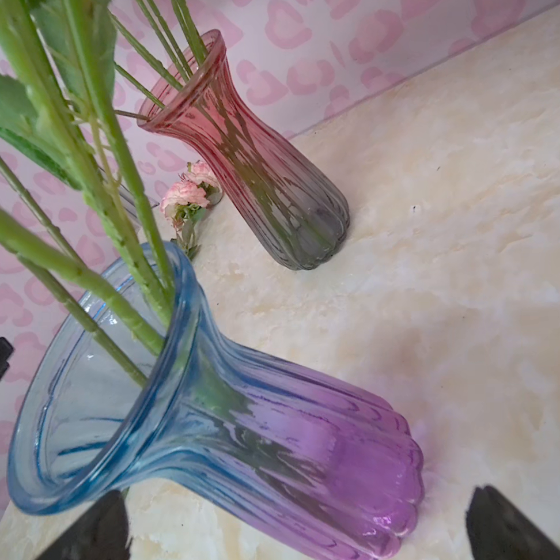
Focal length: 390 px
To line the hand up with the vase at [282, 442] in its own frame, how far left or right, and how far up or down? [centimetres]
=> The gripper should go 0.4 centimetres left and 5.1 centimetres down.
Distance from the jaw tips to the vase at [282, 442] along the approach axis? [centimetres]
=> 6.7 centimetres more.
